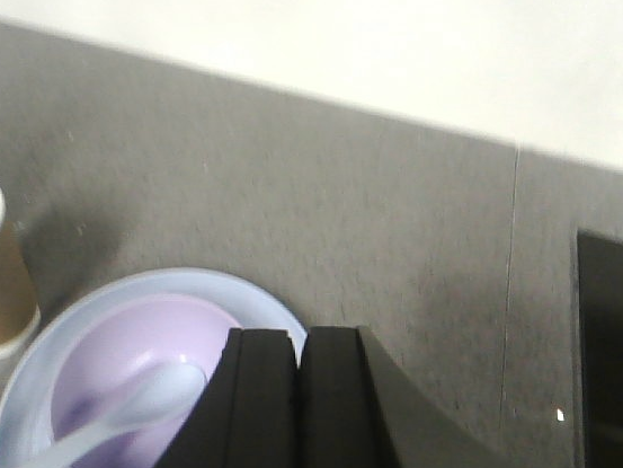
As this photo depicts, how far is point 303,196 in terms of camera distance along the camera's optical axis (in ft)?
1.83

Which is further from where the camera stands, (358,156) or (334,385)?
(358,156)

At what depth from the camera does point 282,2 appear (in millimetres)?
574

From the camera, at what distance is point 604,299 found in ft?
1.64

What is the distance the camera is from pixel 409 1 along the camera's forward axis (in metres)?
0.54

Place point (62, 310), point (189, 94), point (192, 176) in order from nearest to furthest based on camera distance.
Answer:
point (62, 310) < point (192, 176) < point (189, 94)

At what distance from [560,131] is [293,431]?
593mm

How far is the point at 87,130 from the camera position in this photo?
59.4 cm

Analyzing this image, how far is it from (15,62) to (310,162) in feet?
1.25

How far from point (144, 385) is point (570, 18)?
1.568 ft

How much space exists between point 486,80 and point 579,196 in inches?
6.06

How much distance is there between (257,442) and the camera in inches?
3.17

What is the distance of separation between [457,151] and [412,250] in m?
0.15

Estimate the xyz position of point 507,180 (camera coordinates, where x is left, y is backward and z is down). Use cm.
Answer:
(-20.6, -59.2, -5.6)

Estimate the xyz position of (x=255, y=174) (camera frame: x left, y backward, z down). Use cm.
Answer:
(5.8, -57.1, -6.2)

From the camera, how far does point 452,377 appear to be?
0.45 m

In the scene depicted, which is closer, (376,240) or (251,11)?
(376,240)

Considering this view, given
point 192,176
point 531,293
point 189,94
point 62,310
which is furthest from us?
point 189,94

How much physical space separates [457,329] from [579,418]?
0.352 feet

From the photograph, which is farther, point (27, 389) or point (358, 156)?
point (358, 156)

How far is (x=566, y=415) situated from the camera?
437 mm

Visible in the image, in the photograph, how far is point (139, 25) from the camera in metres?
0.65

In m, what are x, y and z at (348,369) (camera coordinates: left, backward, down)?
(-0.007, -0.103, 0.025)
